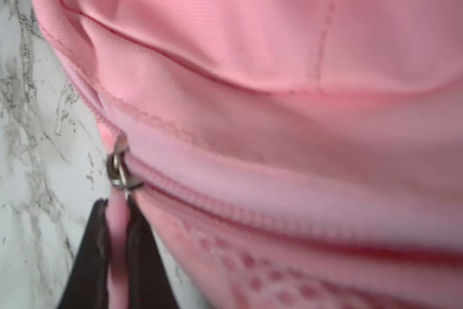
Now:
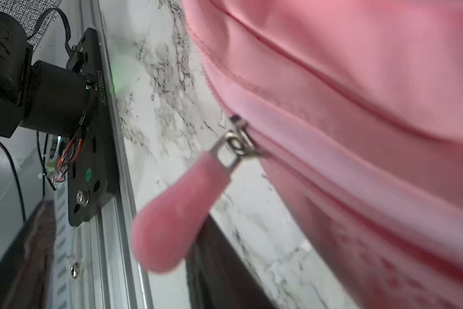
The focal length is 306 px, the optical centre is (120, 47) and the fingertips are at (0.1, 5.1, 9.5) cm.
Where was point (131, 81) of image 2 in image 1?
out of view
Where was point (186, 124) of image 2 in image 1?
[29, 137]
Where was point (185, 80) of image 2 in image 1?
[29, 92]
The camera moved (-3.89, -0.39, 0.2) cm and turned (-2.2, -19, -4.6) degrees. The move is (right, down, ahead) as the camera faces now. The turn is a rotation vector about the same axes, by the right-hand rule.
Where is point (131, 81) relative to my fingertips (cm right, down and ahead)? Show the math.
In image 1: out of view, so can't triangulate
Depth by eye ≈ 29.0 cm
Right of the camera ≈ 1.1 cm
Down from the camera ≈ 3.0 cm
From the fingertips = (right, down, depth) − fingertips = (1.1, 3.0, 29.0) − (0.1, 5.1, 9.5) = (1.0, -2.1, 19.5) cm
Between the fingers? no
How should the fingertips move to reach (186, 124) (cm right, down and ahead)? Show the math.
In image 1: (29, 137)
Lens distortion: small
Without the rotation = (29, 137) rotated by (2.2, 19, 4.6) degrees = (127, 117)
Shift in x = 127 − 186 = -59 px
Pixels from centre = 127 − 120 = 7 px
Depth = (focal length × move right − pixels from centre × move ahead) ÷ shift = (306 × (-3.89) − 7 × 0.2) ÷ (-59) = (-1190.34 − 1.4) ÷ (-59) = -1191.74 ÷ (-59) = 20.2 cm
Right of the camera ≈ 4.4 cm
Down from the camera ≈ 4.7 cm
From the fingertips = (right, down, depth) − fingertips = (4.4, 4.7, 20.2) − (0.1, 5.1, 9.5) = (4.3, -0.4, 10.7) cm
Between the fingers? no
